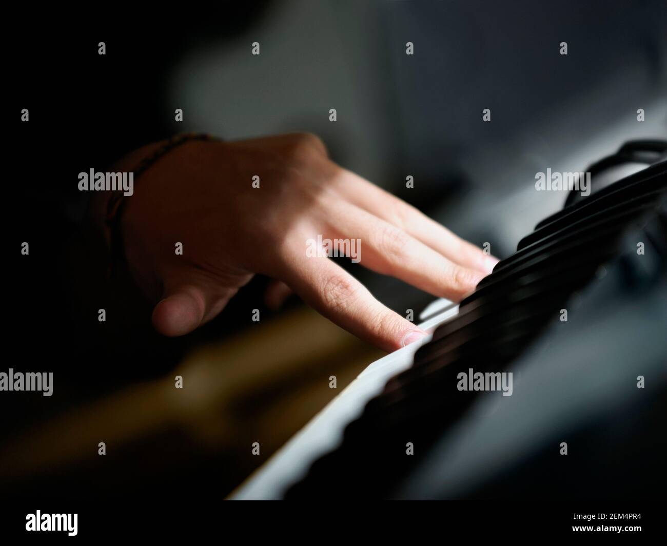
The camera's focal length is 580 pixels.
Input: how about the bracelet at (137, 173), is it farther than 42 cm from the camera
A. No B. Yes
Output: A
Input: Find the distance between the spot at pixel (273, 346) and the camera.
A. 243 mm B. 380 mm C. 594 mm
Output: A
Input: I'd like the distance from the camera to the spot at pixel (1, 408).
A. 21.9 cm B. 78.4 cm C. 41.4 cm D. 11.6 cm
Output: A
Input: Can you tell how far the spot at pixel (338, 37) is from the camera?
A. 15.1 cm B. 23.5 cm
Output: B
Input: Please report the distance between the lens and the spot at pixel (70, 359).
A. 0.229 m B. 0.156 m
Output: A
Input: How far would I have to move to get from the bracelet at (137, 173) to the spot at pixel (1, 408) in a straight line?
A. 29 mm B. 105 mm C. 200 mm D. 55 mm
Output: B
